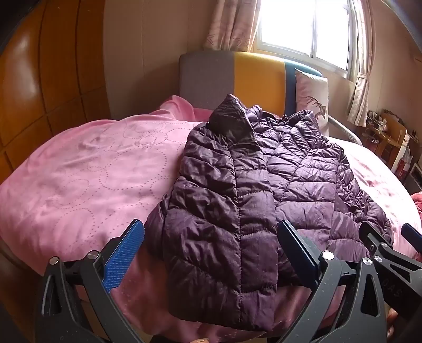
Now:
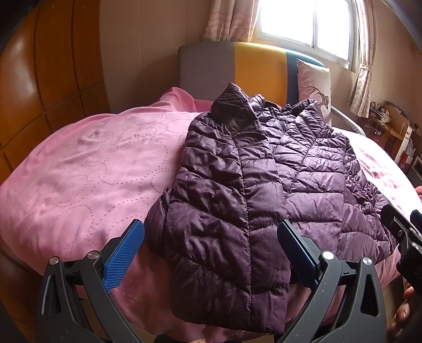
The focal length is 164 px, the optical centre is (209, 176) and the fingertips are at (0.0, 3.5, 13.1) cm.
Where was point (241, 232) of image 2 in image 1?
[233, 236]
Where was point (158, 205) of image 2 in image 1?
[157, 210]
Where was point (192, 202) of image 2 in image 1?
[189, 208]
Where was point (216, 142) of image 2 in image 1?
[213, 153]
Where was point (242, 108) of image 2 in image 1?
[239, 119]
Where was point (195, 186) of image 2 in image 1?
[192, 194]
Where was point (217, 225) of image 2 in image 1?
[211, 230]
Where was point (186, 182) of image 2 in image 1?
[184, 190]
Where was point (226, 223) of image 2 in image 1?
[219, 228]
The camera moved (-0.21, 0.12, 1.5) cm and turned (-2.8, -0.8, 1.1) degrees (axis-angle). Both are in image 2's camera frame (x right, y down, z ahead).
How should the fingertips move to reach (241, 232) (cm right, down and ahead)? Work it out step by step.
Match in image 1: (233, 236)
Lens distortion: small
With the camera's turn undone = (233, 236) rotated by (2.8, 0.8, -1.1) degrees = (236, 227)
Disparity in x = 236 - 241 = -5 px, too small to triangulate
Depth ≈ 13.4 cm
Right of the camera ≈ 2.7 cm
Down from the camera ≈ 4.8 cm
From the fingertips = (right, down, depth) - fingertips = (2.7, 4.8, 13.4) - (0.0, 3.5, 13.1) = (2.7, 1.3, 0.3) cm
Between the fingers? maybe
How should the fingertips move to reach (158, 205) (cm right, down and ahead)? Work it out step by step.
Match in image 1: (157, 210)
Lens distortion: small
With the camera's turn undone = (157, 210) rotated by (2.8, 0.8, -1.1) degrees = (161, 203)
Disparity in x = 161 - 158 = 3 px, too small to triangulate
Depth ≈ 19.3 cm
Right of the camera ≈ -6.3 cm
Down from the camera ≈ 3.6 cm
From the fingertips = (right, down, depth) - fingertips = (-6.3, 3.6, 19.3) - (0.0, 3.5, 13.1) = (-6.3, 0.1, 6.2) cm
Between the fingers? no
